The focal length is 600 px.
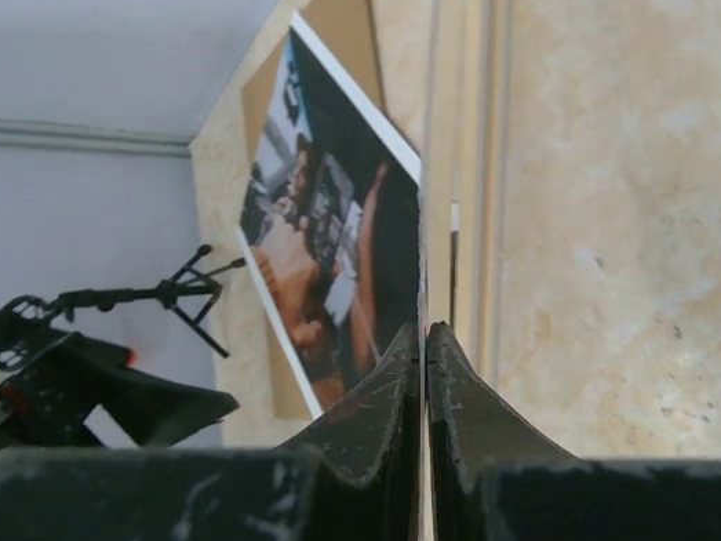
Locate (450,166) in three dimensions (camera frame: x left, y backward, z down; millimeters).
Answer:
(-64, -416, -74)

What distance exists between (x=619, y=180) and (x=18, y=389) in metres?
0.37

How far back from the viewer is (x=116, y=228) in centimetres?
98.2

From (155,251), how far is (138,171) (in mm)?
137

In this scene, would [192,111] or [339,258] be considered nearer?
[339,258]

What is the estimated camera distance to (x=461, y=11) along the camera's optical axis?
1.318ft

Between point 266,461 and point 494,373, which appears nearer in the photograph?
point 266,461

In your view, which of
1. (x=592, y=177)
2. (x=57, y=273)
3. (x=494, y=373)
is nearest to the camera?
(x=592, y=177)

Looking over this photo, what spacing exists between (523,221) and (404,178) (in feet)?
0.43

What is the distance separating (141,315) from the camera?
939 millimetres

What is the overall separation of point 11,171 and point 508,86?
825mm

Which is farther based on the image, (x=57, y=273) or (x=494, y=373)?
(x=57, y=273)

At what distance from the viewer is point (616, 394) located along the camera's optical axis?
0.30 meters

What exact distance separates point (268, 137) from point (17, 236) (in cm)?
45.1

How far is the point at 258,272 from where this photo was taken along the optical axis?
0.73 meters

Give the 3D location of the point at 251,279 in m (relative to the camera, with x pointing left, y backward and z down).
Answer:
(0.133, -0.772, 0.011)

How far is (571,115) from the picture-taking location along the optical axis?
32.1cm

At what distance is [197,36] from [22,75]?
9.38 inches

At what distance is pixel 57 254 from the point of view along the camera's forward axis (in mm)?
933

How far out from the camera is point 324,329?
590 millimetres

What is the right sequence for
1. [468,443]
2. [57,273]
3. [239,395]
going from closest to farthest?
[468,443]
[239,395]
[57,273]

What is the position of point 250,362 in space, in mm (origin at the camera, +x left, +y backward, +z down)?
(137, -789, 116)

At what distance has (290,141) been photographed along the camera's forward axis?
64.7 cm
